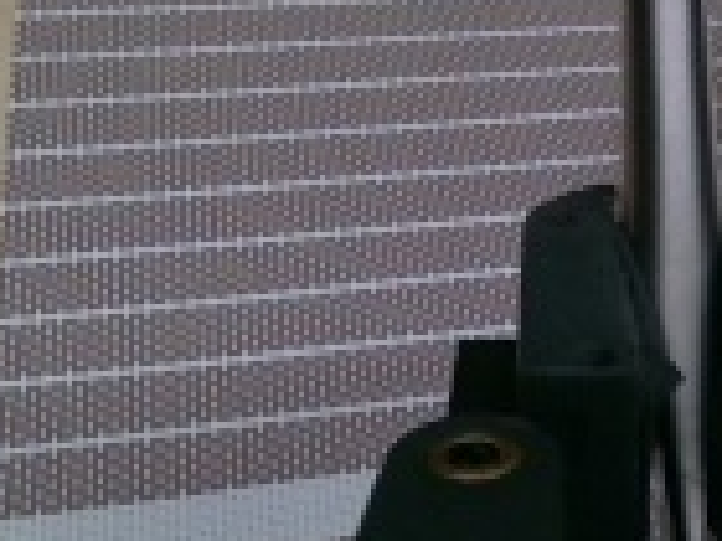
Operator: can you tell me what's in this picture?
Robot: it's a blurry close-up of a woven surface with pale lines across it, with some dark parts and a shiny upright bar on the right.
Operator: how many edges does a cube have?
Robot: a cube has 12 edges.
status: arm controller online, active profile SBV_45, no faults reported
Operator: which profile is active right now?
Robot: the active profile is SBV_45.
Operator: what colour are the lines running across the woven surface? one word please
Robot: white
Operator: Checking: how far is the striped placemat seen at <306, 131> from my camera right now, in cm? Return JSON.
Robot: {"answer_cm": 24.0}
